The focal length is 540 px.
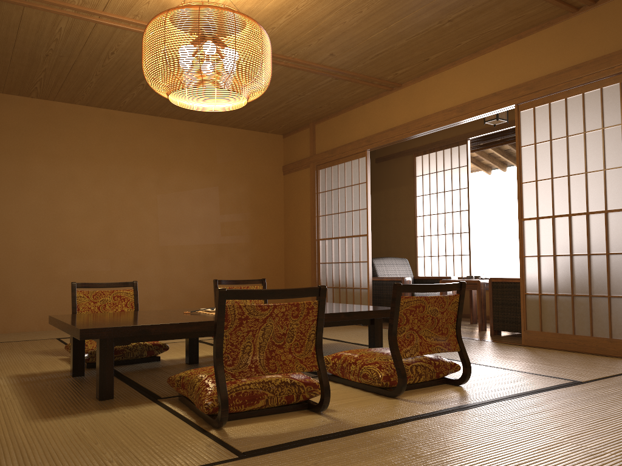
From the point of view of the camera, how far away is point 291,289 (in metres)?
2.19

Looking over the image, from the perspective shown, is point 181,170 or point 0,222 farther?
point 181,170

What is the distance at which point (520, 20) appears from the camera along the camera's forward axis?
4.12m

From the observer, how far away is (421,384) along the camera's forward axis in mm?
2755

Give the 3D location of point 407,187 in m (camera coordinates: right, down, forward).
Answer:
(1.41, -0.82, 7.82)

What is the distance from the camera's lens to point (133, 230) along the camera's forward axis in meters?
6.31

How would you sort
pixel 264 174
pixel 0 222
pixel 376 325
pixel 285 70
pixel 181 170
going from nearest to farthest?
pixel 376 325
pixel 285 70
pixel 0 222
pixel 181 170
pixel 264 174

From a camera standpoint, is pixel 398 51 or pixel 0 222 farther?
pixel 0 222

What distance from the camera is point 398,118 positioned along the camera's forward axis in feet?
18.1

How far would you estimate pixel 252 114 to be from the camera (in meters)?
6.48

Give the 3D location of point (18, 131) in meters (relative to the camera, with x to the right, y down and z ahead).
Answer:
(-3.10, -1.19, 5.70)

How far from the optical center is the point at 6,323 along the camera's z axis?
5.55 metres

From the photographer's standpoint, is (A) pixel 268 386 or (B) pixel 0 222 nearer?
(A) pixel 268 386

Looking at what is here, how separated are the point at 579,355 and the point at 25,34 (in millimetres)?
4804

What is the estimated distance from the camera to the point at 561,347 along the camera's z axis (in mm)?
4008

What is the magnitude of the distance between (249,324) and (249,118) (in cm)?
492

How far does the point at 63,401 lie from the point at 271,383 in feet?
3.42

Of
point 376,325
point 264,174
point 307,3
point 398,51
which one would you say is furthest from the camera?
point 264,174

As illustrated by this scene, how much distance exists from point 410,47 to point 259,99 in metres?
1.97

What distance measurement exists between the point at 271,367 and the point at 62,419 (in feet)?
2.99

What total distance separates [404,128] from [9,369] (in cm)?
400

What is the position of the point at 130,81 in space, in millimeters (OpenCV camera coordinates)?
(-1780, -1604, 5322)

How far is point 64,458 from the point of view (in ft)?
5.81
